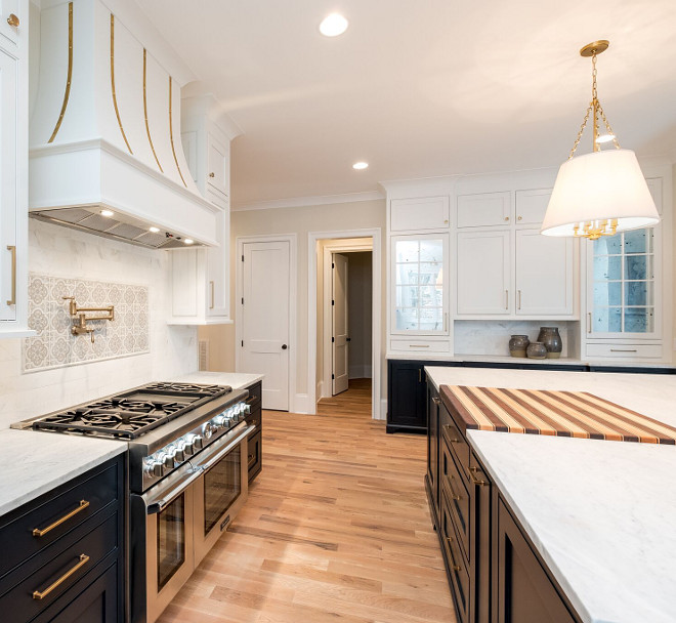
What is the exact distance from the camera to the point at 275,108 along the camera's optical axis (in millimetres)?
2352

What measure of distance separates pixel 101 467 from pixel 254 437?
1.36m

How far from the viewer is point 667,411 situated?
4.53ft

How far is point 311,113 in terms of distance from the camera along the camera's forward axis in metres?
2.42

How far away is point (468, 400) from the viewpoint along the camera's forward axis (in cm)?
156

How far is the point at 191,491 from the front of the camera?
154cm

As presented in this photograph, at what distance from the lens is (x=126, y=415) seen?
1536 millimetres

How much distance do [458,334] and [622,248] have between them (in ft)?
5.62

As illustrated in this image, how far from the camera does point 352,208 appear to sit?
13.8 feet

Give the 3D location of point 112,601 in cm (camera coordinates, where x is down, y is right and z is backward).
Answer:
(105, -82, -125)

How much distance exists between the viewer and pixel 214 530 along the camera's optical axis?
177 cm

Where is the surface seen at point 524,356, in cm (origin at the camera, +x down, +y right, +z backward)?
(47, 196, -364)

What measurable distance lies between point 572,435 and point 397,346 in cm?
267

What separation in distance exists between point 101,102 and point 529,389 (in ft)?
7.62

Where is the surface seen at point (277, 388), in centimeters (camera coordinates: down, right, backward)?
(100, -78, -446)

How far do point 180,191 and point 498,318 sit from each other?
10.3 ft

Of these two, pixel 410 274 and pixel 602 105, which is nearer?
pixel 602 105

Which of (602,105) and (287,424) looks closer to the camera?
(602,105)

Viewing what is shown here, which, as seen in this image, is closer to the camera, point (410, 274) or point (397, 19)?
point (397, 19)

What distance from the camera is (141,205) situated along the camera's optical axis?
1.52 meters

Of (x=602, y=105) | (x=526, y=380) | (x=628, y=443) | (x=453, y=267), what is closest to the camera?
(x=628, y=443)

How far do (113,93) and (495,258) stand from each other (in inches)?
132

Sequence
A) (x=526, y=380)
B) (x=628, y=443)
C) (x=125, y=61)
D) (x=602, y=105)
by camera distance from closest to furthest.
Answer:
(x=628, y=443), (x=125, y=61), (x=526, y=380), (x=602, y=105)
